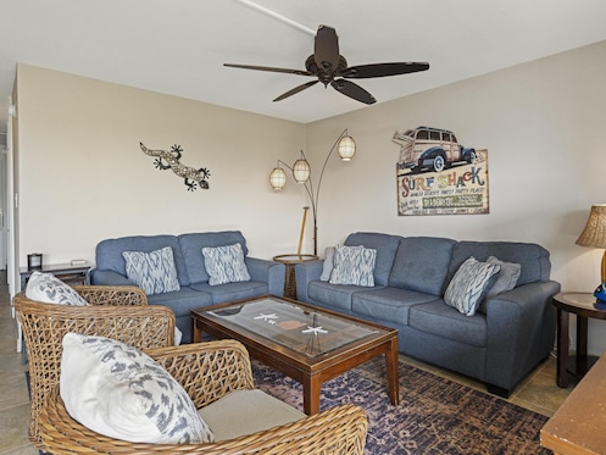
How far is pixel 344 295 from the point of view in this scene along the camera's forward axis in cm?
336

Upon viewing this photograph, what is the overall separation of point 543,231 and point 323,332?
2.15 m

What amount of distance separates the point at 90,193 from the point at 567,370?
14.1 ft

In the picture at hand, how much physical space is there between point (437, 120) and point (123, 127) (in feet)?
10.6

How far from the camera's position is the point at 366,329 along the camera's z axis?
234cm

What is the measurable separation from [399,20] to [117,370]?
2.51 meters

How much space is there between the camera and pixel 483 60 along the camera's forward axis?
2.97 m

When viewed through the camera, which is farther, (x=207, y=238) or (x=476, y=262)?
(x=207, y=238)

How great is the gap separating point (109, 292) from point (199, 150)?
2.08 m

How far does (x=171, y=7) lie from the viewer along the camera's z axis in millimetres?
2291

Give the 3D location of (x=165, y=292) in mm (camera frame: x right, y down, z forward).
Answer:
(-1238, 580, 3375)

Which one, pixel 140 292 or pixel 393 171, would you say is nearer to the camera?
pixel 140 292

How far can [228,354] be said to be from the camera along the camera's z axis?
5.36 feet

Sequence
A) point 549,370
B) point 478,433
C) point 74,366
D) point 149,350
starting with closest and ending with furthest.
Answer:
1. point 74,366
2. point 149,350
3. point 478,433
4. point 549,370

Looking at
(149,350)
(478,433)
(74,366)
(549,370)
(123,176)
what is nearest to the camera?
(74,366)

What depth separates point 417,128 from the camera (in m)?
3.85

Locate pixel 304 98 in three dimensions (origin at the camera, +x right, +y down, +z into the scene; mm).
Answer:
(22, -1487, 4089)

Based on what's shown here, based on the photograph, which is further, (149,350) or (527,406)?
(527,406)

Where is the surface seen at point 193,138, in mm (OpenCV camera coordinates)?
(-1256, -1034, 4213)

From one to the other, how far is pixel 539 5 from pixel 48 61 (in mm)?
3816

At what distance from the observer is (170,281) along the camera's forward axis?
343 centimetres

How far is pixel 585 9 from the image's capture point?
216cm

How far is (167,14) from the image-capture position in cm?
237
